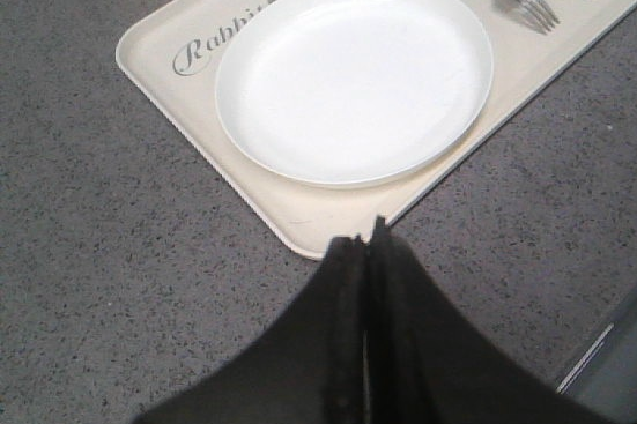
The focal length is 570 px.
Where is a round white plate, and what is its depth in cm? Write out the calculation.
Position in the image: (361, 74)
Endpoints: (218, 104), (491, 58)
Span in pixels = √((491 - 218)² + (104 - 58)²) = 277 px
True span ≈ 18.0 cm
Distance = focal length · true span / span in pixels = 570 · 18.0 / 277 = 37.0 cm
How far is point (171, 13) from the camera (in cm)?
45.0
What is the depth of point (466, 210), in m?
0.32
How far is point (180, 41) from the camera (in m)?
0.44
